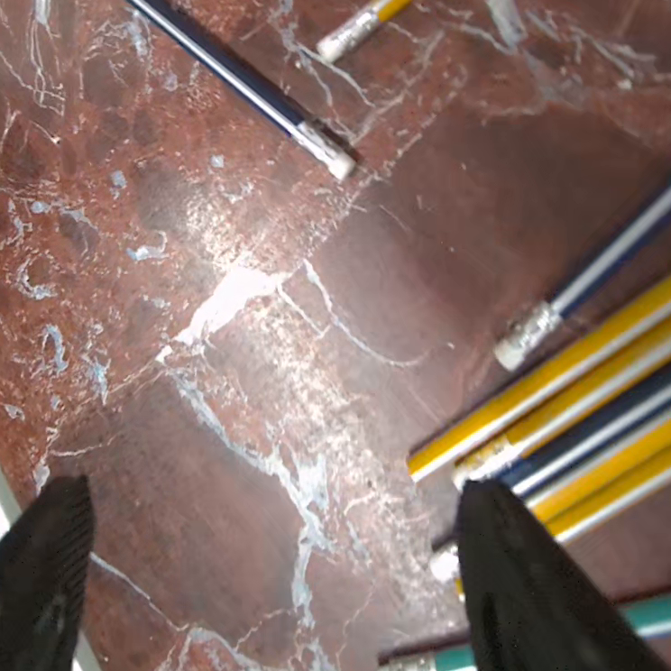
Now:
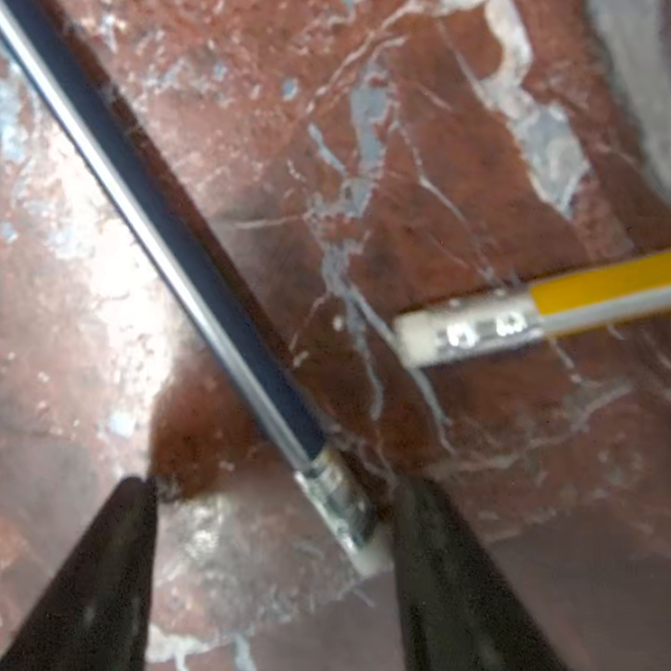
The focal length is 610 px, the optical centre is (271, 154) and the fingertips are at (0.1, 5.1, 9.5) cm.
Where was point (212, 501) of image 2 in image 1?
[270, 185]
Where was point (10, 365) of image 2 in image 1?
[162, 154]
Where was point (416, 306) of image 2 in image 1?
[325, 36]
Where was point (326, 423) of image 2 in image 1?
[307, 115]
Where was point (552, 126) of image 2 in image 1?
out of view
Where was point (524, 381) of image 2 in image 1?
[392, 53]
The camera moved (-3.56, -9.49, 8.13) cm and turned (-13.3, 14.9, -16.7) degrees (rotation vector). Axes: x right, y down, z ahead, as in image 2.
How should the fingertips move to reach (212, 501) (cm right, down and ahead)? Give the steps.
Same point in image 1: (270, 185)
Lens distortion: small
With the camera's turn undone = (270, 185) rotated by (13.3, -14.9, 16.7) degrees = (120, 16)
Parallax in y = 16 - 501 = -485 px
Pixels from centre = 16 - 154 = -138 px
Depth = (focal length * move down - pixels from centre * move ahead) / parallax = (610 * (-9.49) - (-138) * 8.13) / (-485) = (-5788.9 - (-1121.94)) / (-485) = -4666.96 / (-485) = 9.6 cm
Right of the camera ≈ -0.9 cm
Down from the camera ≈ 5.1 cm
Offset = (right, down, depth) - fingertips = (-0.9, 5.1, 9.6) - (0.1, 5.1, 9.5) = (-1.0, 0.0, 0.1) cm
Between the fingers? yes
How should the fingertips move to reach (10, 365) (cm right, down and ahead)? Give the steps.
Same point in image 1: (162, 154)
Lens distortion: small
With the camera's turn undone = (162, 154) rotated by (13.3, -14.9, 16.7) degrees = (8, -56)
Parallax in y = -56 - 365 = -421 px
Pixels from centre = -56 - 154 = -210 px
Depth = (focal length * move down - pixels from centre * move ahead) / parallax = (610 * (-9.49) - (-210) * 8.13) / (-421) = (-5788.9 - (-1707.3)) / (-421) = -4081.6 / (-421) = 9.7 cm
Right of the camera ≈ -4.2 cm
Down from the camera ≈ 3.1 cm
Offset = (right, down, depth) - fingertips = (-4.2, 3.1, 9.7) - (0.1, 5.1, 9.5) = (-4.3, -2.0, 0.2) cm
Between the fingers? maybe
